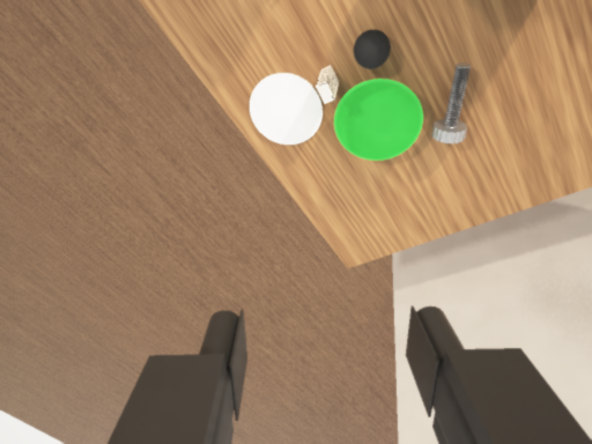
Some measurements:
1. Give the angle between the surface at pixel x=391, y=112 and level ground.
0°.
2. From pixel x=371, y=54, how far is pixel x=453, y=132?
132 millimetres.
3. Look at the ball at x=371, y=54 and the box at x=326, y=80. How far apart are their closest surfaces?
32 millimetres.
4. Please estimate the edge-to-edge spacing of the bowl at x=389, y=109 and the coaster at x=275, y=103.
26 millimetres.
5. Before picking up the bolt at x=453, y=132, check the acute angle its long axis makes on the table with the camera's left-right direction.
87°.
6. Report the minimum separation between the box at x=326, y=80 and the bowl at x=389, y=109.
10 millimetres.
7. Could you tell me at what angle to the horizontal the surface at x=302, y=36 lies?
0°.
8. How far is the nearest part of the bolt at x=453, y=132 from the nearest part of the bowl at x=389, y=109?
16 millimetres.
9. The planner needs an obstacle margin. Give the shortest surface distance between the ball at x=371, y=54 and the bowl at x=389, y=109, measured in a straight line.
11 millimetres.
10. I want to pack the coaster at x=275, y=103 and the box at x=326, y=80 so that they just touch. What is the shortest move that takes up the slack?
17 millimetres.
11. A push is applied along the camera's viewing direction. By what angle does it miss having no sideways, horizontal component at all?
41°.
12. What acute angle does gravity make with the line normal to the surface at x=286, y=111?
0°.
